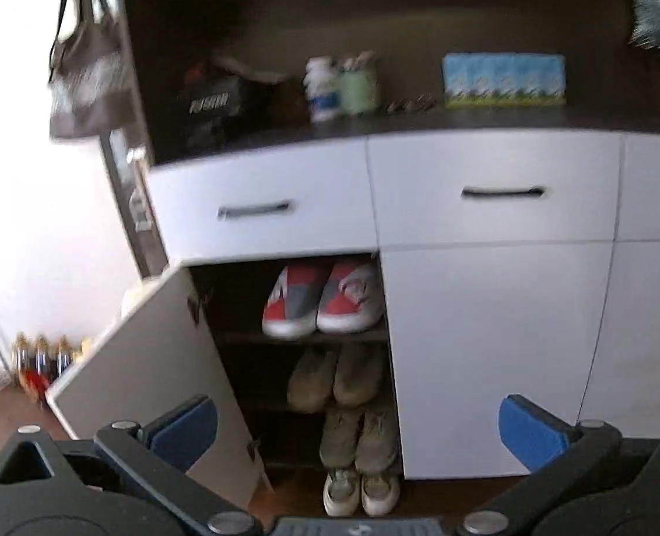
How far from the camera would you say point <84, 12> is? 80.4 centimeters or so.
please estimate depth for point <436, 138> Around 56.6 centimeters.
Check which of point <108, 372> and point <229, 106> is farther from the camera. That would be point <229, 106>.
